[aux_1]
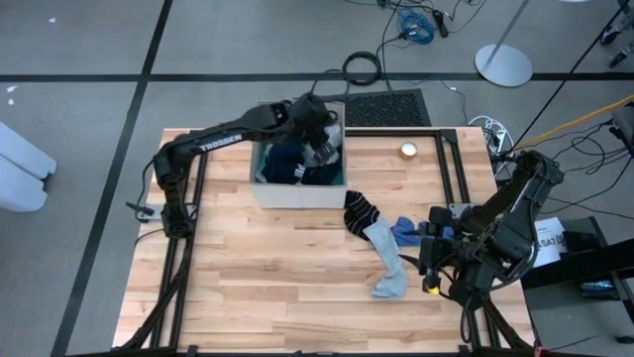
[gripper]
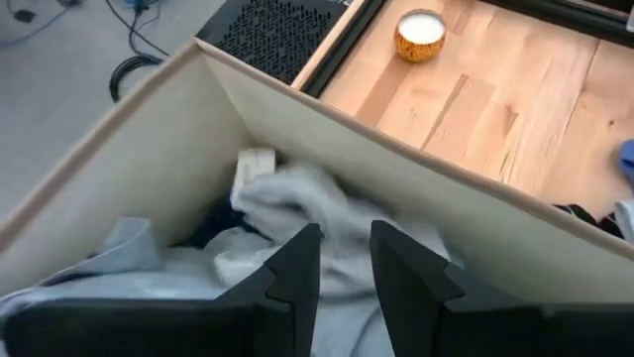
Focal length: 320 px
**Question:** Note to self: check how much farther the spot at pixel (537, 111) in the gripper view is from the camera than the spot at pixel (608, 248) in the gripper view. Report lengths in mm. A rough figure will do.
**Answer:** 232 millimetres

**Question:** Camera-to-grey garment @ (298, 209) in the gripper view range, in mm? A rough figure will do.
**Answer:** 238 millimetres

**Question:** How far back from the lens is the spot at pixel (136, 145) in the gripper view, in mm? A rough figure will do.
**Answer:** 197 millimetres

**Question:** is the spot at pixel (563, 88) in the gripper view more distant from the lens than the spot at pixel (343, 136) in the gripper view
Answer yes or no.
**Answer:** yes

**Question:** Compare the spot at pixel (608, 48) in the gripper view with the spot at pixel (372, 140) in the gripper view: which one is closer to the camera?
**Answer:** the spot at pixel (372, 140) in the gripper view

